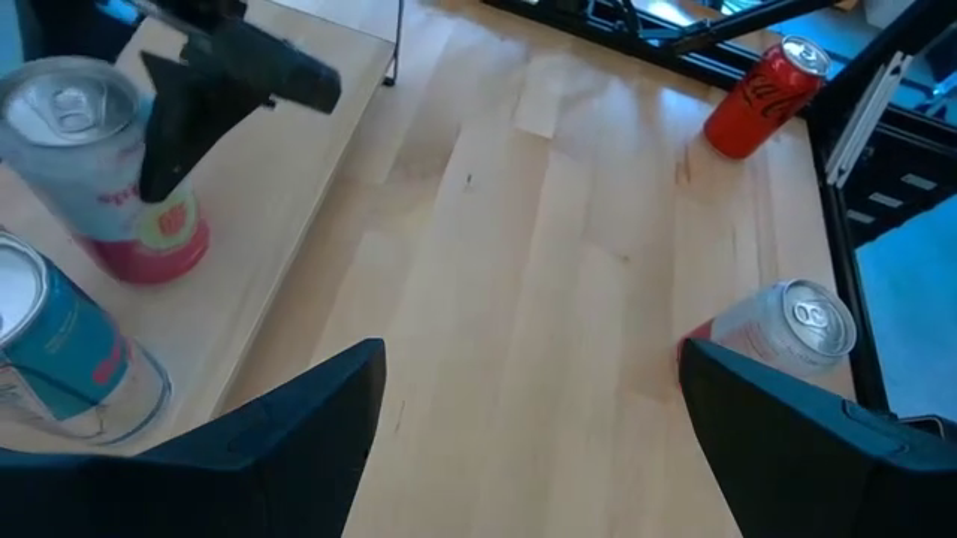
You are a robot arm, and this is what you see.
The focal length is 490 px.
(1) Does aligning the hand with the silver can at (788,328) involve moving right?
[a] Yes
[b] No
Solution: [a]
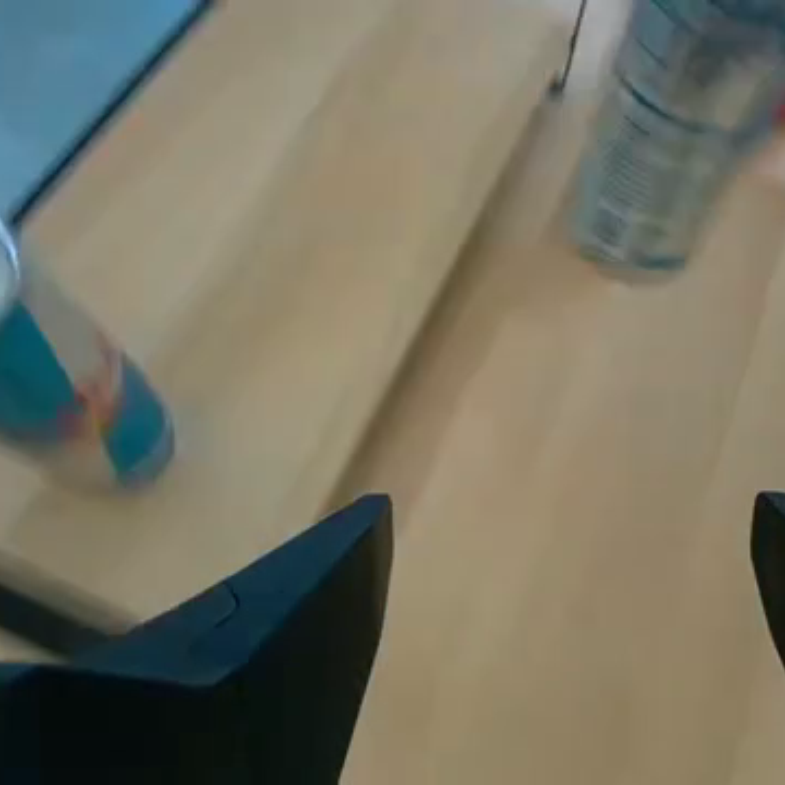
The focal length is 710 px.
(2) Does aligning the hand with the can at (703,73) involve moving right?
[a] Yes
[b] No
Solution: [a]
